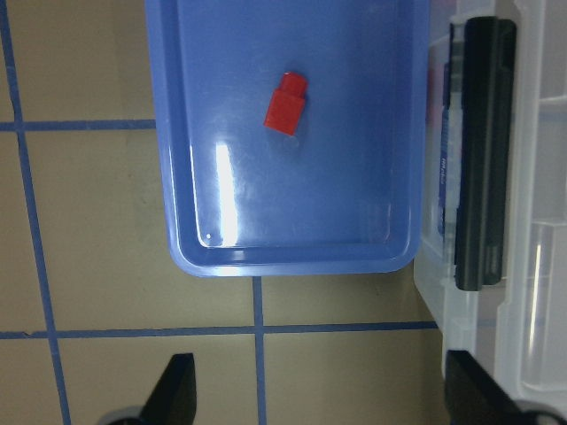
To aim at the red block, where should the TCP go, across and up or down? Left: 0.5 inches / up: 5.4 inches.
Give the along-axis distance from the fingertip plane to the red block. 10.0 inches.
